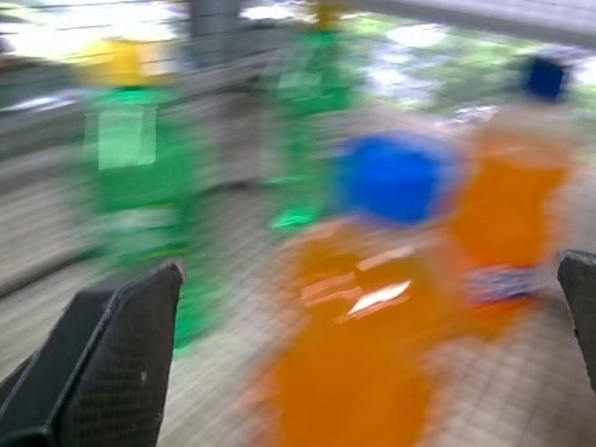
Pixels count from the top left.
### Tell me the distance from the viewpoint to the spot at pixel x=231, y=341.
It's 31.3 cm away.

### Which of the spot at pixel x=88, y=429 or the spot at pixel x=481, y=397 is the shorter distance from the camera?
The spot at pixel x=88, y=429, I think.

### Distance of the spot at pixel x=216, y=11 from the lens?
Estimated at 78.2 cm.

